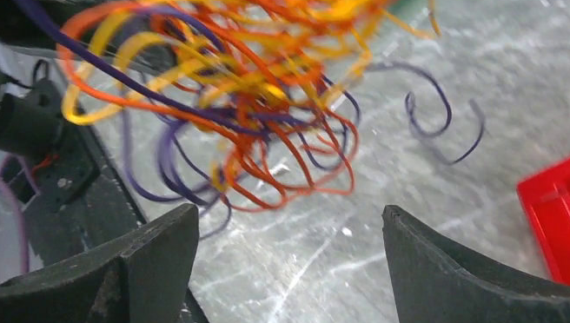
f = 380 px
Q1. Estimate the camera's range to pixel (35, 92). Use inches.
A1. 19.7 in

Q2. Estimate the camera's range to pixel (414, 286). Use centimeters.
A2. 10.4 cm

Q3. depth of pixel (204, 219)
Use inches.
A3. 13.5 in

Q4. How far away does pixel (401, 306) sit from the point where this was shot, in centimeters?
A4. 11.7 cm

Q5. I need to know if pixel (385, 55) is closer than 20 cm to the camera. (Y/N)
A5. N

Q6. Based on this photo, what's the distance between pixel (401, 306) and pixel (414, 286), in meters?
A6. 0.017 m

